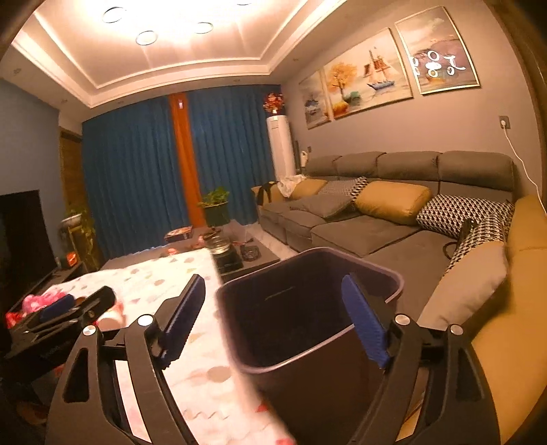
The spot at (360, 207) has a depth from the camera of 166 cm.
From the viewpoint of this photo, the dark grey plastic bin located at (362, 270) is 30 cm away.
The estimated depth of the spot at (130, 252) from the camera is 284 cm.
